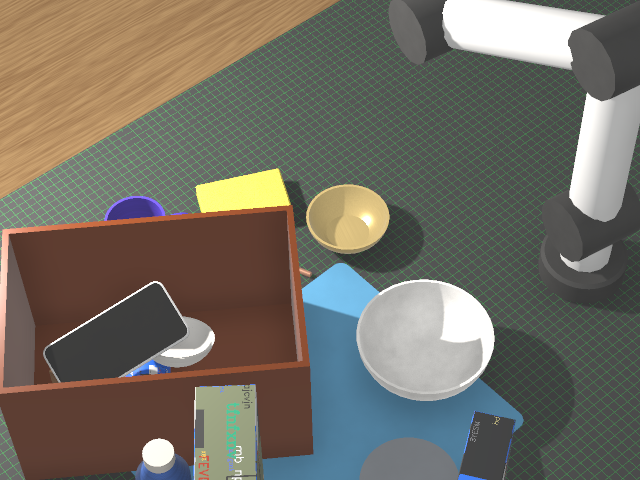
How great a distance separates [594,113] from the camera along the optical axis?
1.496 m

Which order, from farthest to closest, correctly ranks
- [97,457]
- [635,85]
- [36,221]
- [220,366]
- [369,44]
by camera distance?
[369,44] > [36,221] > [220,366] > [97,457] > [635,85]

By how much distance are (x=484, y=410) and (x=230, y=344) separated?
0.287m

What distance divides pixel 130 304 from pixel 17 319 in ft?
0.389

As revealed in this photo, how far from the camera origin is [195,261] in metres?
1.625

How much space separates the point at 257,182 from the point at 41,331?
307mm

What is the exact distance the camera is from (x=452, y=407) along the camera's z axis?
1.621m

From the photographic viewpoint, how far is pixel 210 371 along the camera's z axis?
145.2 centimetres

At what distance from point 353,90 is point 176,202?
278mm

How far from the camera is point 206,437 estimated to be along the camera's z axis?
1363 mm

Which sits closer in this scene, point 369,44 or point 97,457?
point 97,457

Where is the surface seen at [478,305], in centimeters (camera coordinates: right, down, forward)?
(17.1, 7.1, 163.3)

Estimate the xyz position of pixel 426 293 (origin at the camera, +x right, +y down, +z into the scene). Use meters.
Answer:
(0.117, 0.059, 1.665)

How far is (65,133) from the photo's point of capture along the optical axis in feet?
8.874

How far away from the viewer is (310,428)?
1.546 meters

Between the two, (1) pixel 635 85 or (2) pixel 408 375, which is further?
(2) pixel 408 375

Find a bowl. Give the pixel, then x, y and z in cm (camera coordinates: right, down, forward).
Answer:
[347,218], at (3.2, -2.5, 177.7)

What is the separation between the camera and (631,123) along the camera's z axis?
149.8 centimetres
